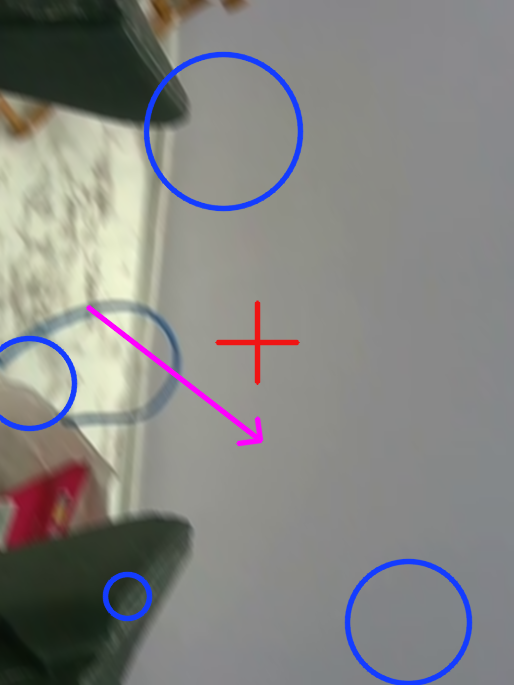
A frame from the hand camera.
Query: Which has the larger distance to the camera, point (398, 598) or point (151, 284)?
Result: It would be point (151, 284).
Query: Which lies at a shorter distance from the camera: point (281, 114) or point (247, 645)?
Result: Point (247, 645), by the look of it.
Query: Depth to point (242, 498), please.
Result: About 30.3 inches from the camera.
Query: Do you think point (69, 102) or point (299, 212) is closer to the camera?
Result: Point (69, 102) is closer.
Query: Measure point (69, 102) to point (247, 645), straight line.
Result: About 27.3 inches apart.
